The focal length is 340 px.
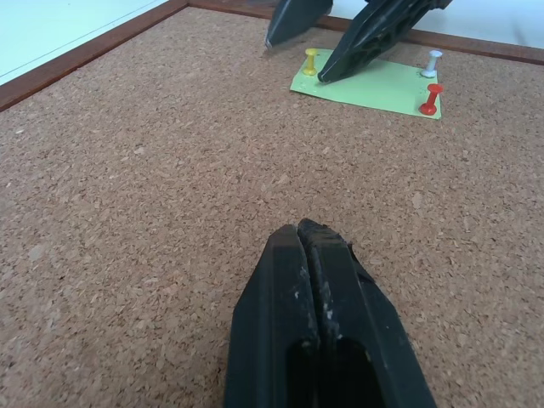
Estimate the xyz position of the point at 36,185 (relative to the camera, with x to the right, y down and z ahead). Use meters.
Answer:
(-0.089, -0.008, 0.125)

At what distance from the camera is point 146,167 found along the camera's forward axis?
0.433 ft

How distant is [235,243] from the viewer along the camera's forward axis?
10.8 centimetres

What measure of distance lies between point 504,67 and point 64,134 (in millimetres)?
239

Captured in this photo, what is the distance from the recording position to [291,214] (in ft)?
0.383

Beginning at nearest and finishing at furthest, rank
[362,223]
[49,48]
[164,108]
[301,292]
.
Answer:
[301,292] → [362,223] → [164,108] → [49,48]

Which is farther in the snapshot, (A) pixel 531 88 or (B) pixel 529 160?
(A) pixel 531 88

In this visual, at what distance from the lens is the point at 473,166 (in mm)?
135

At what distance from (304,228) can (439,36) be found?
199 millimetres

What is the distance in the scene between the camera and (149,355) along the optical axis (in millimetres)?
85

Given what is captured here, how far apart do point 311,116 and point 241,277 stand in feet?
0.296

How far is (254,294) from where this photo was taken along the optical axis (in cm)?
7.2

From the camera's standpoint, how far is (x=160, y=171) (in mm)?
131

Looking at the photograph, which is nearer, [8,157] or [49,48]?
[8,157]

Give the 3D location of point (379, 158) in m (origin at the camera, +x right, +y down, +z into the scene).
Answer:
(0.044, -0.020, 0.138)

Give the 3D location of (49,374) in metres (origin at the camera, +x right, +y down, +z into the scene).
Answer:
(-0.055, 0.042, 0.081)

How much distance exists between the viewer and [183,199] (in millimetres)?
121

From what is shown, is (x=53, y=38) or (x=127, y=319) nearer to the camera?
(x=127, y=319)

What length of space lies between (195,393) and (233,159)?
0.280 feet

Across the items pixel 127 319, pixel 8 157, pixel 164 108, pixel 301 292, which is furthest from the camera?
pixel 164 108

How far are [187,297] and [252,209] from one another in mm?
38

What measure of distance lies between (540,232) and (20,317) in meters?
0.164

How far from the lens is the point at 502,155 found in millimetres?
140
